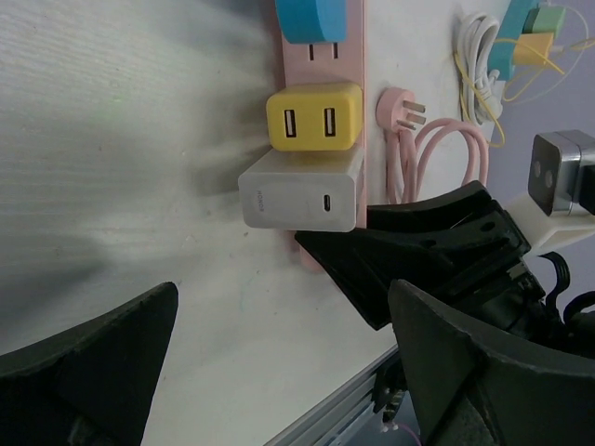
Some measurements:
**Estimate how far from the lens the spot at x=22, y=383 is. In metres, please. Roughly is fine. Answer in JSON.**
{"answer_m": 0.06}

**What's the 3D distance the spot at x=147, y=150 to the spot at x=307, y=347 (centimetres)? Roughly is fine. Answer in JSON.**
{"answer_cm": 22}

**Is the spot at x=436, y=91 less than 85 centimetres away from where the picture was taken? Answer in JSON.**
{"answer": true}

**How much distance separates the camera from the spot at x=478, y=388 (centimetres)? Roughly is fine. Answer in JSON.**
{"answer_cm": 8}

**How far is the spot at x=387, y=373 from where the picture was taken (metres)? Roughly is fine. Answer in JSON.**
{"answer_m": 0.48}

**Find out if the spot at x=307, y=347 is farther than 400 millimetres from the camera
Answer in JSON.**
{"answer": false}

